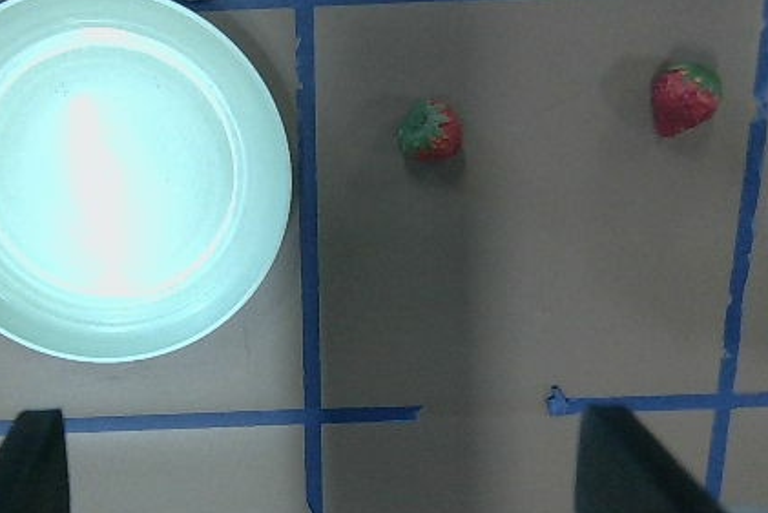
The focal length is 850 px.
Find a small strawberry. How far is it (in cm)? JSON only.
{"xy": [688, 90], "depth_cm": 42.0}
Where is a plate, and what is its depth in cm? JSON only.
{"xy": [95, 146], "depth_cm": 44.8}
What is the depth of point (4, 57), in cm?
42.9
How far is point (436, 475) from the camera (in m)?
0.512
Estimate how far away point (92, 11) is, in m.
0.421
